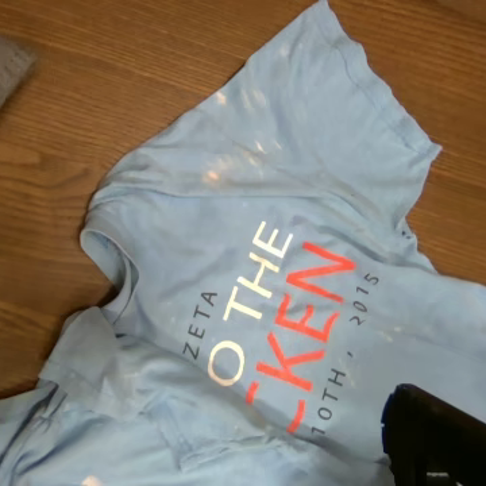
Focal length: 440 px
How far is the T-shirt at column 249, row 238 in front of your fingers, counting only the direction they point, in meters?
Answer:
Around 0.277 m to go.
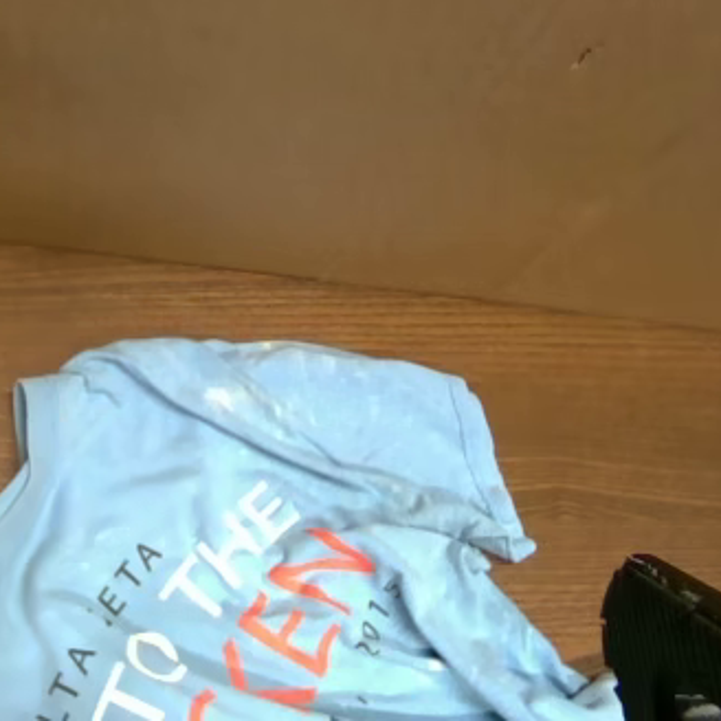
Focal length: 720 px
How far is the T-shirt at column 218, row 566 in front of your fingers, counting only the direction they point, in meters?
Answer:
Around 0.234 m to go.
